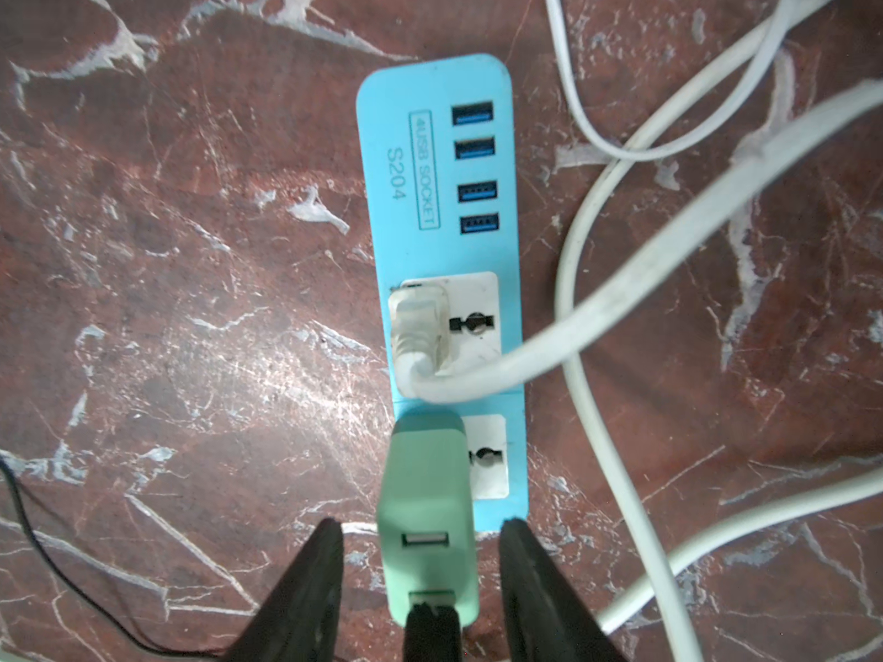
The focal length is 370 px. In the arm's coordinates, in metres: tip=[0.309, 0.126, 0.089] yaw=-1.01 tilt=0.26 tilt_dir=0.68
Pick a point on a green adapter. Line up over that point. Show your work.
Green adapter: at (427, 502)
Going straight down, the gripper lands at: (422, 530)
Gap right in the image: about 0.001 m
Gap up in the image: about 0.006 m
Image right, in the arm's axes = (cos(yaw), sin(yaw)) = (cos(-1.01), sin(-1.01)) = (0.532, -0.847)
Image up, in the arm's axes = (-sin(yaw), cos(yaw)) = (0.847, 0.532)
Move = gap right * image right + gap up * image up = 0.001 * (0.532, -0.847) + 0.006 * (0.847, 0.532) = (0.006, 0.002) m
New position = tip + move = (0.309, 0.126) + (0.006, 0.002) = (0.315, 0.128) m
Distance to move = sqrt(0.006^2 + 0.002^2) = 0.006 m
Lined up before moving (within 0.02 m)? 0.006 < 0.02, so yes
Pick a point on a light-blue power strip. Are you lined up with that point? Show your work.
Light-blue power strip: at (435, 111)
Going straight down, the gripper lands at: (422, 530)
Gap right in the image: about 0.002 m
Gap up in the image: about 0.106 m
Image right, in the arm's axes = (cos(yaw), sin(yaw)) = (cos(-1.01), sin(-1.01)) = (0.532, -0.847)
Image up, in the arm's axes = (-sin(yaw), cos(yaw)) = (0.847, 0.532)
Move = gap right * image right + gap up * image up = 0.002 * (0.532, -0.847) + 0.106 * (0.847, 0.532) = (0.091, 0.055) m
New position = tip + move = (0.309, 0.126) + (0.091, 0.055) = (0.400, 0.181) m
Distance to move = sqrt(0.091^2 + 0.055^2) = 0.106 m
Lined up (within 0.02 m)? 0.106 >= 0.02, so no
